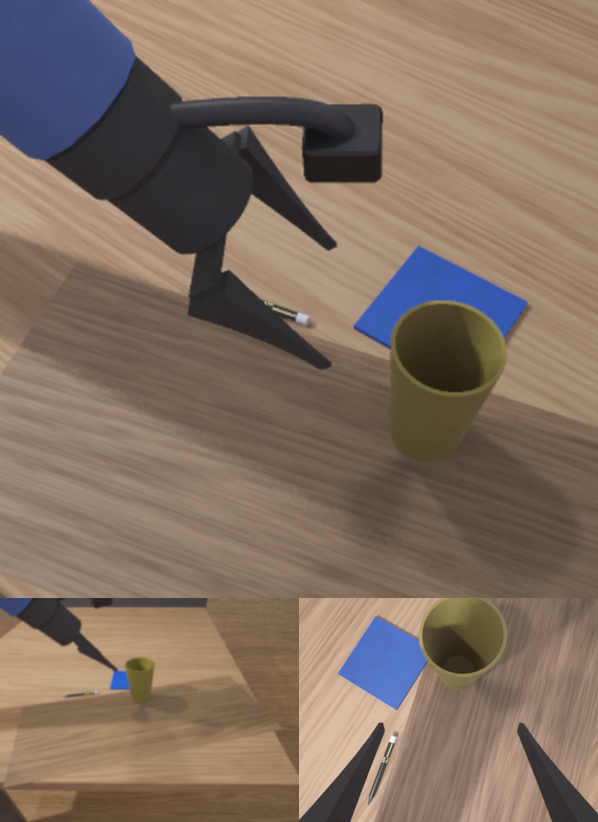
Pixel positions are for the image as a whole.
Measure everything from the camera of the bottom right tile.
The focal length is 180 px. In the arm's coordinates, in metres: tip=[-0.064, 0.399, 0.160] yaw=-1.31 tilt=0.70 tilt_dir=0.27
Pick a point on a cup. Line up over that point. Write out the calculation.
Cup: pixel (462, 639)
Going straight down, the gripper lands at: (451, 726)
Error right in the picture ≈ 0.014 m
Error up in the picture ≈ 0.106 m
Picture right, in the arm's axes = (cos(yaw), sin(yaw)) = (cos(-1.31), sin(-1.31)) = (0.258, -0.966)
Picture up, in the arm's axes = (-sin(yaw), cos(yaw)) = (0.966, 0.258)
Move = error right × picture right + error up × picture up = 0.014 × (0.258, -0.966) + 0.106 × (0.966, 0.258) = (0.106, 0.014) m
Target = tip + move = (-0.064, 0.399) + (0.106, 0.014) = (0.042, 0.413) m
Distance to move = √(0.106² + 0.014²) = 0.107 m
Lined up before the move (within 0.02 m)? 0.107 ≥ 0.02, so no
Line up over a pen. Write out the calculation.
Pen: pixel (382, 768)
Going straight down, the gripper lands at: (451, 726)
Error right in the picture ≈ -0.095 m
Error up in the picture ≈ -0.058 m
Picture right, in the arm's axes = (cos(yaw), sin(yaw)) = (cos(-1.31), sin(-1.31)) = (0.258, -0.966)
Picture up, in the arm's axes = (-sin(yaw), cos(yaw)) = (0.966, 0.258)
Move = error right × picture right + error up × picture up = -0.095 × (0.258, -0.966) + (-0.058) × (0.966, 0.258) = (-0.081, 0.077) m
Target = tip + move = (-0.064, 0.399) + (-0.081, 0.077) = (-0.145, 0.476) m
Distance to move = √((-0.081)² + 0.077²) = 0.112 m
Lined up before the move (within 0.02 m)? 0.112 ≥ 0.02, so no
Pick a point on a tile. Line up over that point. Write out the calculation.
Tile: pixel (385, 663)
Going straight down, the gripper lands at: (451, 726)
Error right in the picture ≈ -0.098 m
Error up in the picture ≈ 0.092 m
Picture right, in the arm's axes = (cos(yaw), sin(yaw)) = (cos(-1.31), sin(-1.31)) = (0.258, -0.966)
Picture up, in the arm's axes = (-sin(yaw), cos(yaw)) = (0.966, 0.258)
Move = error right × picture right + error up × picture up = -0.098 × (0.258, -0.966) + 0.092 × (0.966, 0.258) = (0.064, 0.118) m
Target = tip + move = (-0.064, 0.399) + (0.064, 0.118) = (0.000, 0.517) m
Distance to move = √(0.064² + 0.118²) = 0.134 m
Lined up before the move (within 0.02 m)? 0.134 ≥ 0.02, so no
